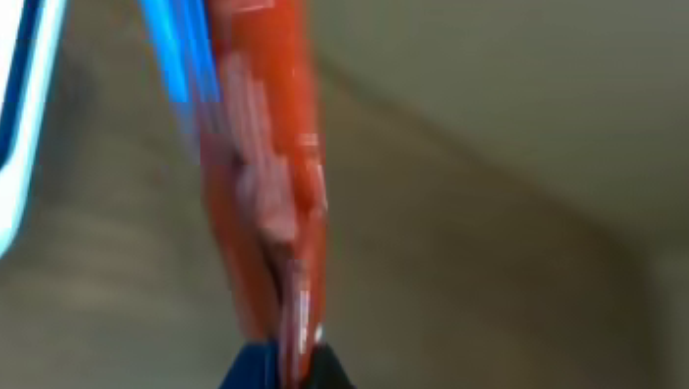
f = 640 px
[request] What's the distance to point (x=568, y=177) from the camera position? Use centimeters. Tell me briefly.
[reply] I'd say 57.2 cm.
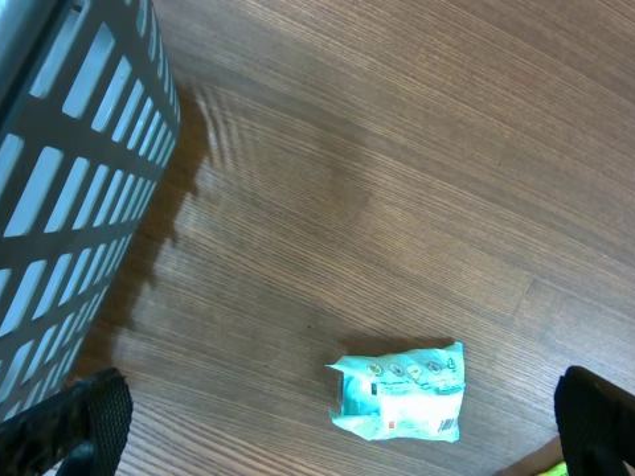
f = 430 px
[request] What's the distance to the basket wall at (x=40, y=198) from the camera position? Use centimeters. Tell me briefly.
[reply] I'd say 13.3 cm.
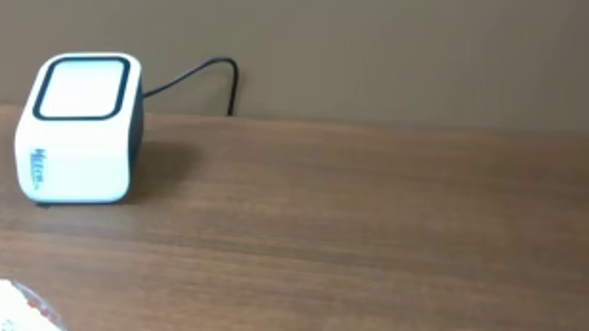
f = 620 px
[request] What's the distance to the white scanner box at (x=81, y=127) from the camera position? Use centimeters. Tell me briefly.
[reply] I'd say 47.0 cm.
